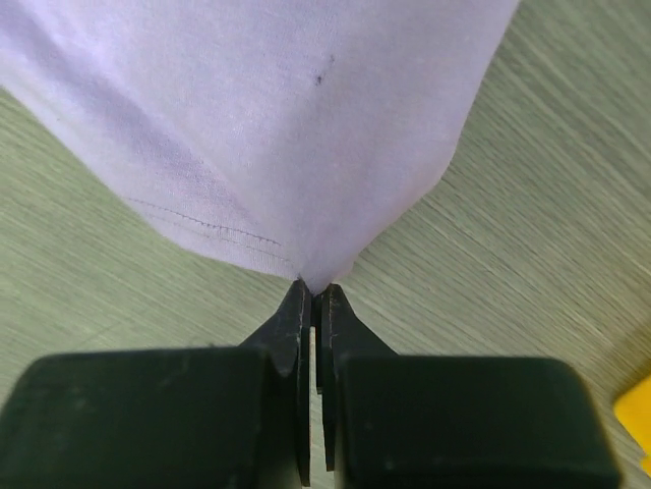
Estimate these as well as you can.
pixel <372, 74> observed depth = 15 cm
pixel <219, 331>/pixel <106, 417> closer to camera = Pixel <106, 417>
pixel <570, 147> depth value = 16 cm
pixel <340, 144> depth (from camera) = 15 cm
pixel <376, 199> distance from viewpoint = 16 cm
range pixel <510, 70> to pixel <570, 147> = 4 cm
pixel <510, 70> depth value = 15 cm
